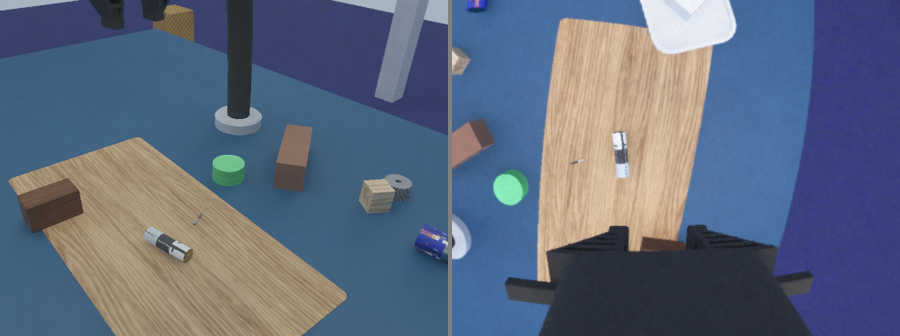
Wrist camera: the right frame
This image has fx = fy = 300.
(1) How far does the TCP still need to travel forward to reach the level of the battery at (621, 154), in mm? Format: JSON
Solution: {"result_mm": 264}
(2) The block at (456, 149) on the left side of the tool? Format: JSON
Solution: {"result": true}
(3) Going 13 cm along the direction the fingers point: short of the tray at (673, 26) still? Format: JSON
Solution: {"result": true}
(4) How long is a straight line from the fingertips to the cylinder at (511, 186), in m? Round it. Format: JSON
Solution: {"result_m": 0.33}
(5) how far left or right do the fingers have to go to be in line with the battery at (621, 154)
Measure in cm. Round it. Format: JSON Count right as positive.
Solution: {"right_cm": -3}
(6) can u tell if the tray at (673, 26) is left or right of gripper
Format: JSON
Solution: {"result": "right"}
